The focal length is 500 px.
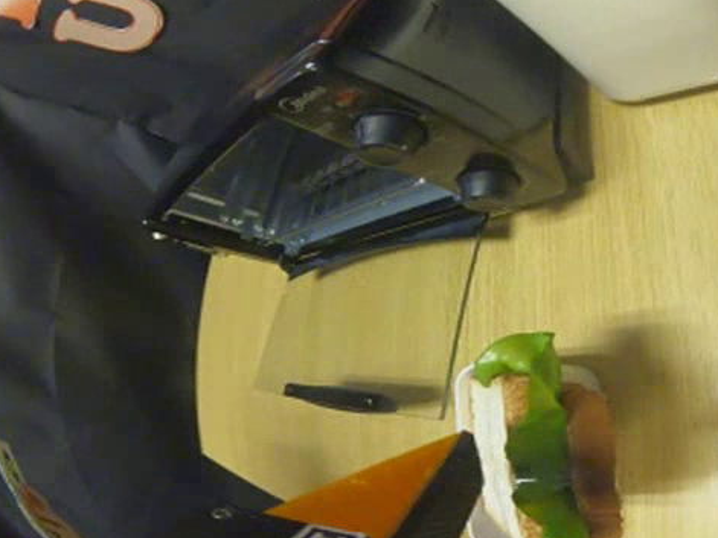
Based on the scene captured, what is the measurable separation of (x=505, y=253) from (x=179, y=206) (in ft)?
1.12

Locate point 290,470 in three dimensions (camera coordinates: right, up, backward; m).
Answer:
(-0.098, -0.242, -0.515)

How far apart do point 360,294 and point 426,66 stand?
0.903ft

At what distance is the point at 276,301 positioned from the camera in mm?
631

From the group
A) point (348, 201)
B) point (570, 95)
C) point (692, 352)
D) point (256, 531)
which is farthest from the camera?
point (348, 201)

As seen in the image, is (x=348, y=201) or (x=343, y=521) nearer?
(x=343, y=521)

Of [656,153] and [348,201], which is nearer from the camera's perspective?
[656,153]

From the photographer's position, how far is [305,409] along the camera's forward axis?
0.50m

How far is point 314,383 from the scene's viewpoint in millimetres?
496

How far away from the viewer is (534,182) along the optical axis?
27.7 cm

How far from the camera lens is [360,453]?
41.0 cm

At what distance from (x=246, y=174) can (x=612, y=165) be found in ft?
1.28

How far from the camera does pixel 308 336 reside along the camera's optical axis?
528 mm

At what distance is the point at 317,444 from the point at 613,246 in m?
0.36

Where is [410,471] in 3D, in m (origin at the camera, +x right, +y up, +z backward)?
(0.009, -0.063, -0.129)

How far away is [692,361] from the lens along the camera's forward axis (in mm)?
204

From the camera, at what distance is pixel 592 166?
0.30 meters

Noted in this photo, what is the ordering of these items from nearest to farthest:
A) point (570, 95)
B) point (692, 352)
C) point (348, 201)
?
point (692, 352), point (570, 95), point (348, 201)

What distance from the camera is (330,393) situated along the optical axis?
0.41 metres

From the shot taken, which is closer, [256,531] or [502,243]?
[256,531]

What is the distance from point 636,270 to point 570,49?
161 millimetres

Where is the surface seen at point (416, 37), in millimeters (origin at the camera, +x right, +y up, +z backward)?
(17, 134, -233)

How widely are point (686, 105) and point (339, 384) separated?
15.30 inches
